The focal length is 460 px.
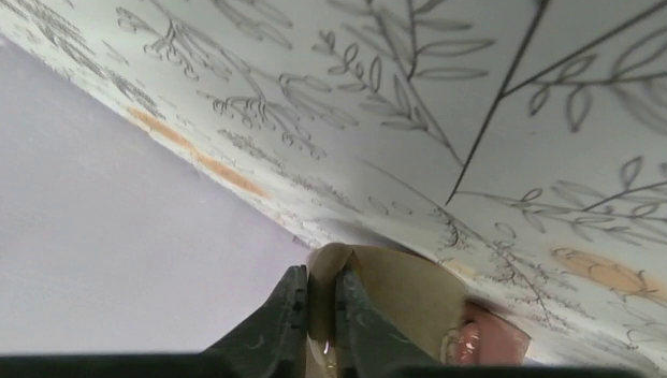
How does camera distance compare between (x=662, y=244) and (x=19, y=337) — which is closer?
(x=662, y=244)

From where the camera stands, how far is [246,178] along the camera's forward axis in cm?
20.3

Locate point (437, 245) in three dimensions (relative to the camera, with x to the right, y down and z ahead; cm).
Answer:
(3.2, 1.8, 14.2)

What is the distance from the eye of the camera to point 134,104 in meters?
0.169

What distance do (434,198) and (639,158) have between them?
0.051 m

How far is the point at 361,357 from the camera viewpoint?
2.87 inches

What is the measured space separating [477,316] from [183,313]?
0.171m

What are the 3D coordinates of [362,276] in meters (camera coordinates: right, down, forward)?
(0.009, 0.028, 0.148)

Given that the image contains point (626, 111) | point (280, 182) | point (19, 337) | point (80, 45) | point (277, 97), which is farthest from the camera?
point (19, 337)

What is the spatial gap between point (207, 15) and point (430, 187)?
5.3 cm

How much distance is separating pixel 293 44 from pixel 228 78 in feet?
0.104

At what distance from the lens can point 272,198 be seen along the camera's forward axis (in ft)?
0.715

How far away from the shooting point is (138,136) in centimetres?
22.5

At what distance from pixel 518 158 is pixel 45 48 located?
158mm

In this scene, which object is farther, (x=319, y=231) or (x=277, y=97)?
(x=319, y=231)

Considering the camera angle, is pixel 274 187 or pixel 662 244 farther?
pixel 274 187

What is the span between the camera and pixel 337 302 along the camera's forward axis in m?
0.115

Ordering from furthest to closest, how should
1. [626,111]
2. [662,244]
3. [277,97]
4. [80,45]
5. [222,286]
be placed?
[222,286] → [80,45] → [277,97] → [662,244] → [626,111]

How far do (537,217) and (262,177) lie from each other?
0.117 metres

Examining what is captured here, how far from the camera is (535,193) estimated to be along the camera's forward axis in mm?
75

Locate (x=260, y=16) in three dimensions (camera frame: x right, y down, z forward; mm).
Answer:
(-10, -24, 65)

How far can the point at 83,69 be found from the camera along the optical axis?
15.5cm

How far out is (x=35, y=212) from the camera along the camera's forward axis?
0.200 metres
